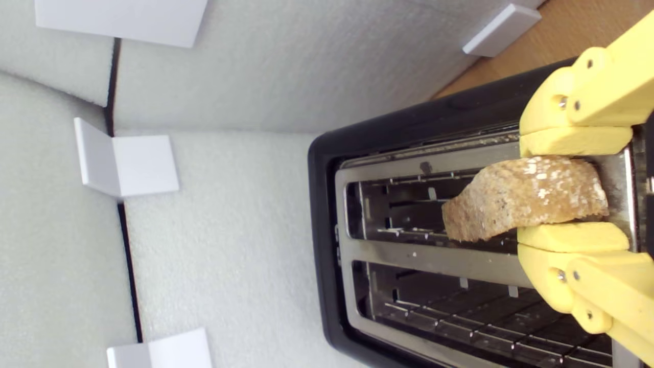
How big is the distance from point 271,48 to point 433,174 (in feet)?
0.74

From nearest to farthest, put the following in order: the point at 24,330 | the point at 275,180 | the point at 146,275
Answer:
the point at 24,330 → the point at 146,275 → the point at 275,180

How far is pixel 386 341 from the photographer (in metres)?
0.35

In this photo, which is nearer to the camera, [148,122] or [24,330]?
[24,330]

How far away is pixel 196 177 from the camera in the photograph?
475 mm

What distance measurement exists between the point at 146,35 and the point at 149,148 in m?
0.15

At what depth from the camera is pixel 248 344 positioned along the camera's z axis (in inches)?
16.45

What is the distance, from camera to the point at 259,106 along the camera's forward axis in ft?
1.61

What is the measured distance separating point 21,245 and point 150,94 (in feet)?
0.67

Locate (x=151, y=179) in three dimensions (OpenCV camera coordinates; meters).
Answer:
(-0.193, -0.014, 0.443)

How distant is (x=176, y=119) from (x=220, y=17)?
0.16m

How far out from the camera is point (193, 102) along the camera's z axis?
0.45 meters

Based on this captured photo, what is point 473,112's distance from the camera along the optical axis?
10.52 inches

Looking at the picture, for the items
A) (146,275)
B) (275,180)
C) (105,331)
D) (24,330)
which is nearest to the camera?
(24,330)

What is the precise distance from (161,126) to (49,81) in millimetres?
131

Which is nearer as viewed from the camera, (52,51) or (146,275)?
(52,51)

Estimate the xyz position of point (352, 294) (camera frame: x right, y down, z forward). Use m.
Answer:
(0.036, 0.101, 0.370)

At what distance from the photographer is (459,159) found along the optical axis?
0.880ft

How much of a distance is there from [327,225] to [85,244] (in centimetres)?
22.5

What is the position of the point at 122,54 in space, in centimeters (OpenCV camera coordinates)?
(-18.2, -12.8, 35.7)

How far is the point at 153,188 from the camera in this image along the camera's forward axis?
441 mm

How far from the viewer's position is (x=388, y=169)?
324 mm

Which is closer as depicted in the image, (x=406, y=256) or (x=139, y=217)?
(x=406, y=256)
